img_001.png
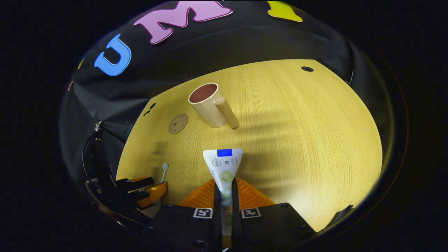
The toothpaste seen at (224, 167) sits 12.4 cm from the camera.
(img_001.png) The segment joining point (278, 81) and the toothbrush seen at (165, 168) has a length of 41.0 cm.
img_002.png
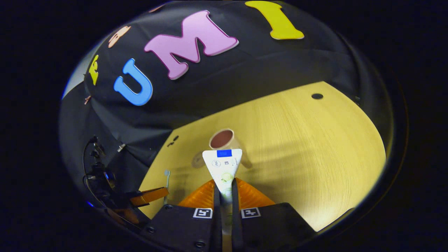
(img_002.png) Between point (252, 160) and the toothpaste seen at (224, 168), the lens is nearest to the toothpaste seen at (224, 168).
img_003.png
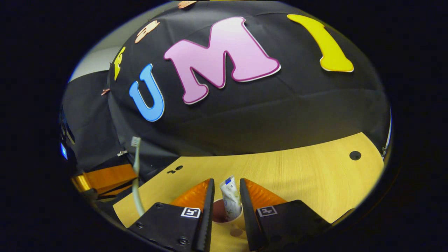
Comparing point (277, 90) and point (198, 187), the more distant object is point (277, 90).
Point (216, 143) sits 49.9 cm from the camera.
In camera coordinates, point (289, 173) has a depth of 26.0 cm.
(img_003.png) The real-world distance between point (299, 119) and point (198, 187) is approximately 35.4 cm.
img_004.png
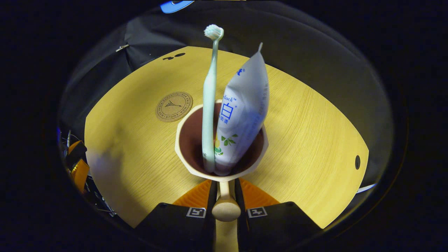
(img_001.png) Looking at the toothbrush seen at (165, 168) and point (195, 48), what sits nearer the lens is the toothbrush seen at (165, 168).
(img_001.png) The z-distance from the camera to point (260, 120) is 22.8 cm.
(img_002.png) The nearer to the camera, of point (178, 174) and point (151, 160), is point (178, 174).
